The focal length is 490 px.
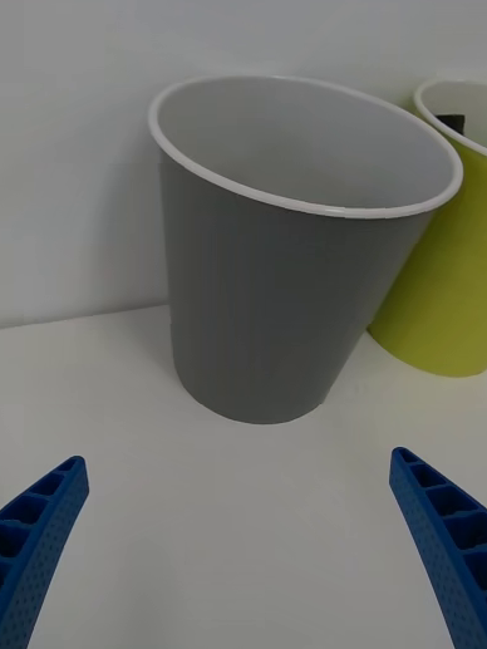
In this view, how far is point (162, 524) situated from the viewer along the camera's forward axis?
350mm

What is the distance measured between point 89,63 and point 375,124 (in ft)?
0.725

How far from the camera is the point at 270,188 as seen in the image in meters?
0.456

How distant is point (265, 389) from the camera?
0.392 m

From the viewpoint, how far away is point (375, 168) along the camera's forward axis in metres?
0.404

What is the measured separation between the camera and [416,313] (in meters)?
0.464

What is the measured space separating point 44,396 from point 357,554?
0.278 metres

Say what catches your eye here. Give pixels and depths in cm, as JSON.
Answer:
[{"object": "gray bin", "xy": [278, 286], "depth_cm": 30.9}]

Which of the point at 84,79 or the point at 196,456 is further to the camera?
the point at 196,456

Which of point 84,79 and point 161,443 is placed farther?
point 161,443

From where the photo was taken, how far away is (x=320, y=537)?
0.361 metres

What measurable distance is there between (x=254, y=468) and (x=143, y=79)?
0.307 m

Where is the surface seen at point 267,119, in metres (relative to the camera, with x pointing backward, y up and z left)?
(-0.416, 0.173, -0.021)

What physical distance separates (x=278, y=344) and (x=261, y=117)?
0.648ft

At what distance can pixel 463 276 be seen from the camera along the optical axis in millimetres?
413

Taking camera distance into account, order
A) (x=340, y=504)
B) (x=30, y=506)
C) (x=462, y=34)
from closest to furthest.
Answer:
(x=30, y=506)
(x=340, y=504)
(x=462, y=34)

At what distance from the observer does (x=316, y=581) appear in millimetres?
337

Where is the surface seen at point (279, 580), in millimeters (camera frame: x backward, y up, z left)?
(-334, -175, -24)
